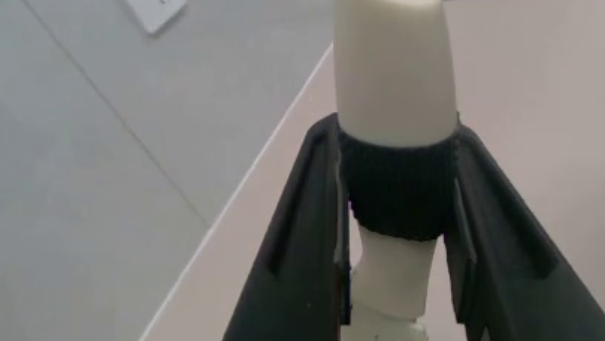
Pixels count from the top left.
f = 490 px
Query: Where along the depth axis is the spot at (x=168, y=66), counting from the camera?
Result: Its depth is about 65.2 centimeters.
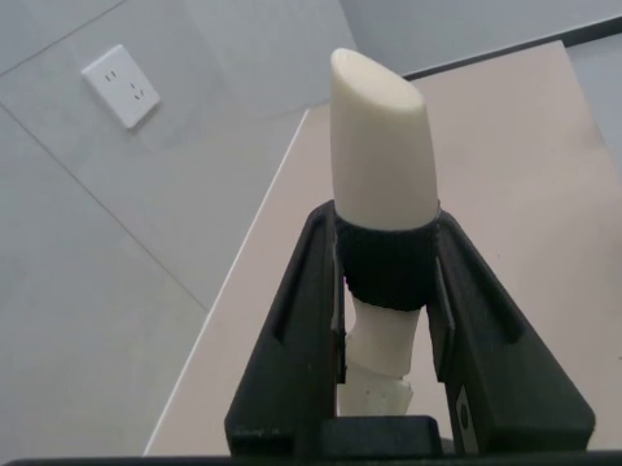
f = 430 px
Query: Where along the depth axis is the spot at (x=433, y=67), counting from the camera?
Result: Its depth is about 234.1 centimeters.
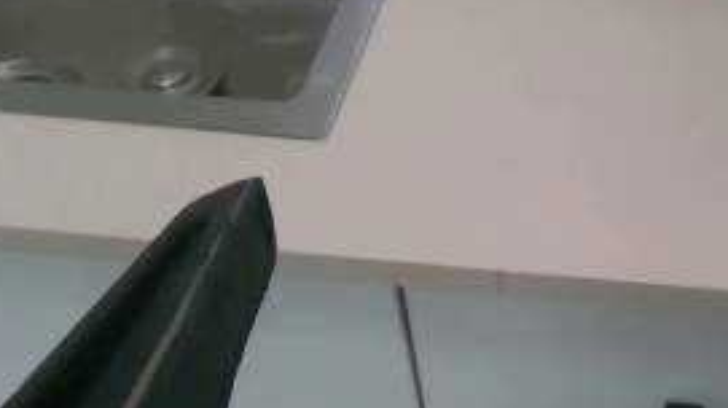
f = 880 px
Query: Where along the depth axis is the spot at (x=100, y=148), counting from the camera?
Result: Its depth is about 42.7 centimeters.
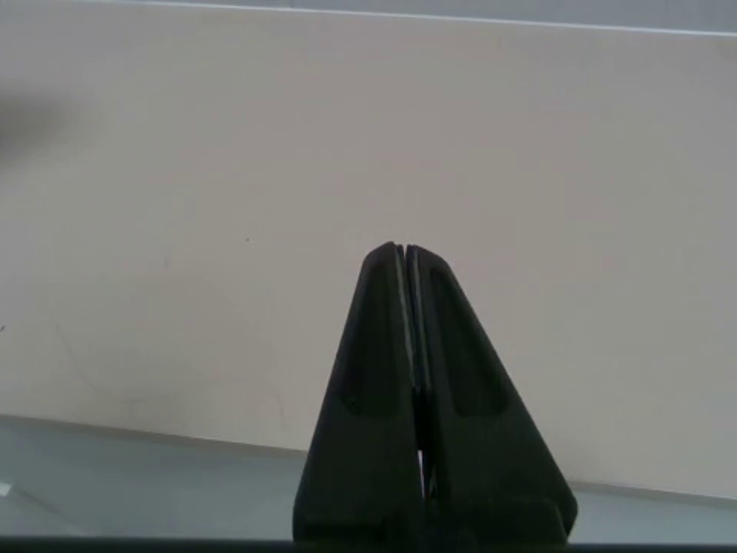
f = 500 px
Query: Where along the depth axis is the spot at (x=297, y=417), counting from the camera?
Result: Its depth is about 29.9 centimeters.
